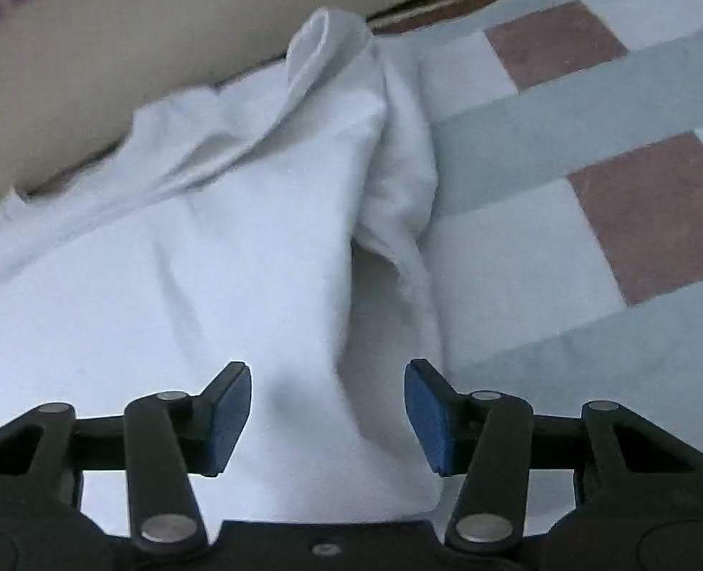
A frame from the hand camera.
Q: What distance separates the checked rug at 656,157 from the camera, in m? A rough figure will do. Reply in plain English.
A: The camera is separated from the checked rug at 656,157 by 0.21 metres.
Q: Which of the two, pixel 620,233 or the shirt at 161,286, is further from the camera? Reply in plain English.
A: Measured from the camera, the farther of pixel 620,233 and the shirt at 161,286 is the shirt at 161,286.
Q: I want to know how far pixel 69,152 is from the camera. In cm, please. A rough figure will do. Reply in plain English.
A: Pixel 69,152 has a depth from the camera of 40 centimetres.
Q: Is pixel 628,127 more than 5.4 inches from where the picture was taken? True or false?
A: true
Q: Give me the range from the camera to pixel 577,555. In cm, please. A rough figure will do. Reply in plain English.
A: The camera sees pixel 577,555 at a depth of 5 centimetres.
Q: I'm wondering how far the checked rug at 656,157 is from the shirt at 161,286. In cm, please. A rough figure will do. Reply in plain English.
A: The shirt at 161,286 and the checked rug at 656,157 are 25 centimetres apart.
